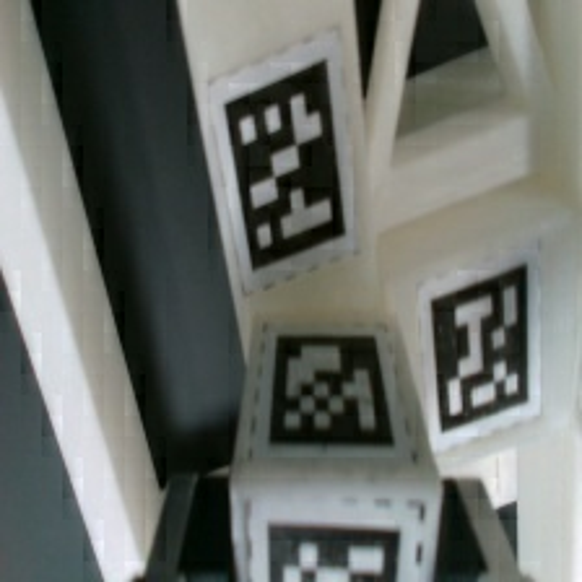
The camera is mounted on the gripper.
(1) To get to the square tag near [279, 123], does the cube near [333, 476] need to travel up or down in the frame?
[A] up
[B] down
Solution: A
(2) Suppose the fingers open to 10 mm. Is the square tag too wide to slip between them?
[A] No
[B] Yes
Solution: B
